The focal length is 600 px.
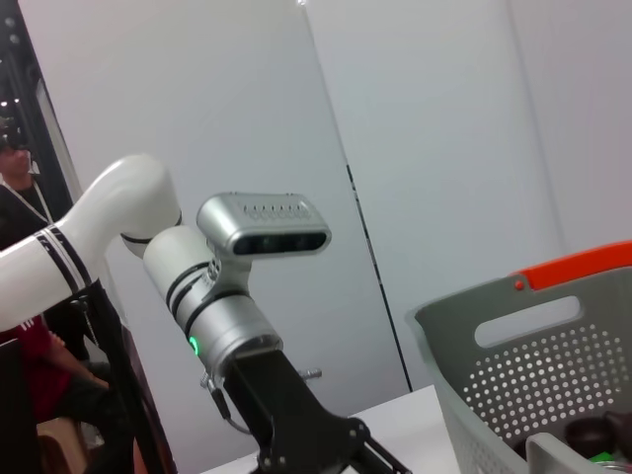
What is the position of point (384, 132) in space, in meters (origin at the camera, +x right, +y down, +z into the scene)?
(0.093, -0.162, 0.896)

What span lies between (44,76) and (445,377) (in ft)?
2.317

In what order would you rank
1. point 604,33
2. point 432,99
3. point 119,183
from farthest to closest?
point 432,99 → point 604,33 → point 119,183

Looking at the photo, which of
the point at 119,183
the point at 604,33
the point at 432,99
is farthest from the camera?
the point at 432,99

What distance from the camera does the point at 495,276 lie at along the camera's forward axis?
0.935 m

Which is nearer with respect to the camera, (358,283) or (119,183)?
(119,183)

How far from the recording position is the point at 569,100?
2.623ft

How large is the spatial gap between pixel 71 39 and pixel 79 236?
0.473m

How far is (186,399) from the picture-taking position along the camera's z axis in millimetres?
929

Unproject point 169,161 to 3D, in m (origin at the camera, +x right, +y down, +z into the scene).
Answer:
(-0.229, -0.119, 0.900)

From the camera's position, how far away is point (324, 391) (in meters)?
0.959

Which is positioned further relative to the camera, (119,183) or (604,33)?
(604,33)

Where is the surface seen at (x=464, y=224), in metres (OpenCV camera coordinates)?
(0.218, -0.025, 0.916)

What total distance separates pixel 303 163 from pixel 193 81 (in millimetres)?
202

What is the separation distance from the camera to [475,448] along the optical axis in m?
0.446

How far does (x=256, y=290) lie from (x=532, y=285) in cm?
45.2

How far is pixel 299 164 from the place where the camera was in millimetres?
911

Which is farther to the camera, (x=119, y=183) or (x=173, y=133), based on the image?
(x=173, y=133)

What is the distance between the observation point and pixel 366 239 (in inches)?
36.80

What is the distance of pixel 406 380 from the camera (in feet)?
3.179

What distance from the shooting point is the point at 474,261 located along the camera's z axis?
3.041 ft

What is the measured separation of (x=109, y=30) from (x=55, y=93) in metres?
0.121

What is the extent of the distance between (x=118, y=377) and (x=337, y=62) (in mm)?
866
